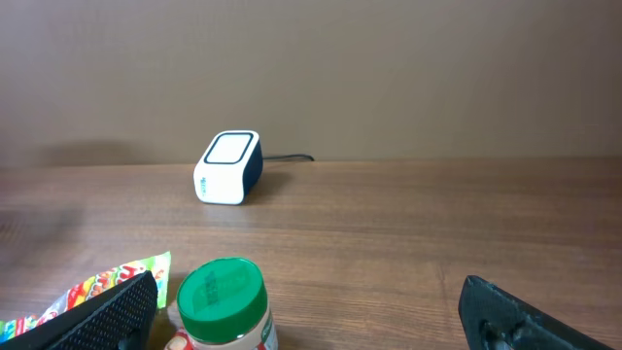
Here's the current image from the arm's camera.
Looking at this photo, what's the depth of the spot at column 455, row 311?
approximately 11.6 inches
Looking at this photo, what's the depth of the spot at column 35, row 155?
approximately 30.7 inches
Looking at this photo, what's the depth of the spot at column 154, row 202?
approximately 22.0 inches
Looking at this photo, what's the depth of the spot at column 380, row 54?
approximately 21.2 inches
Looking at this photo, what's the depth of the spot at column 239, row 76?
approximately 23.6 inches
